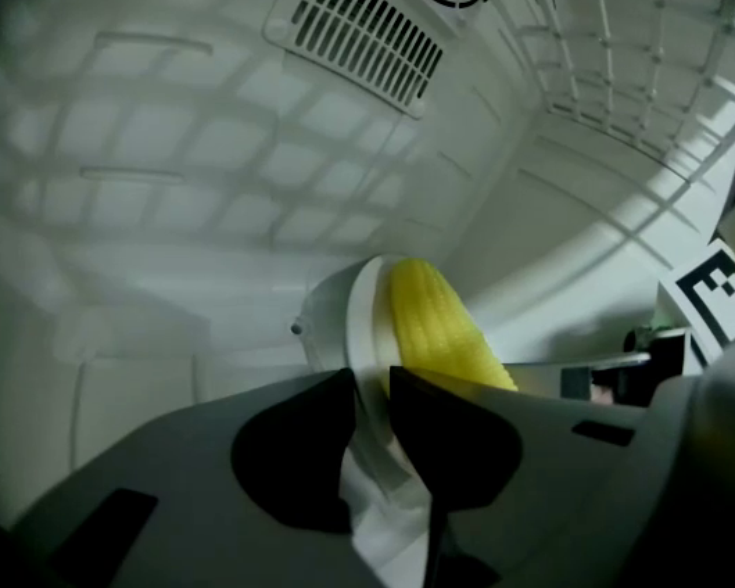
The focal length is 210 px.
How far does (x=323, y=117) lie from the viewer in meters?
0.089

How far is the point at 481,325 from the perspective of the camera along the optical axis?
8.23 inches

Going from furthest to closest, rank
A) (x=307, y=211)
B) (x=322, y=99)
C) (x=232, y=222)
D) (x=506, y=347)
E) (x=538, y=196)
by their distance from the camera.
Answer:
(x=506, y=347) → (x=538, y=196) → (x=307, y=211) → (x=232, y=222) → (x=322, y=99)

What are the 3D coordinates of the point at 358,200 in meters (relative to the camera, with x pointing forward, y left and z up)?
(0.138, 0.007, 0.066)

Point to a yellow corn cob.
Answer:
(436,326)

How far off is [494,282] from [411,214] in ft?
0.370

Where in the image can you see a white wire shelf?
[620,45]

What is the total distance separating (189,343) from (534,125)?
1.080 ft

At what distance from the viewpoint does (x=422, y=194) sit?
161mm

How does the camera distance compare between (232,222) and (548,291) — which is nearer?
(232,222)

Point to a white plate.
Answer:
[359,329]

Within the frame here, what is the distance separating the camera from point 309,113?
8.4 centimetres

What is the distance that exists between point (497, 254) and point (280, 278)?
20.2cm

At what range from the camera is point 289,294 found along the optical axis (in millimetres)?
144

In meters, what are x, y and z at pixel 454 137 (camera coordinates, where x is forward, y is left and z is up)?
(0.134, -0.071, 0.126)

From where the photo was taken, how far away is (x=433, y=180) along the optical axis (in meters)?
0.156

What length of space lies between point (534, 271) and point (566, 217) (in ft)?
0.192

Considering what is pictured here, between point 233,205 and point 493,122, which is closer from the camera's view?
point 233,205

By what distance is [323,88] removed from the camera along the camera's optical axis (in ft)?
0.253

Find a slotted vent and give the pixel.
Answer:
(368, 21)

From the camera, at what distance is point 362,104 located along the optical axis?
3.64 inches
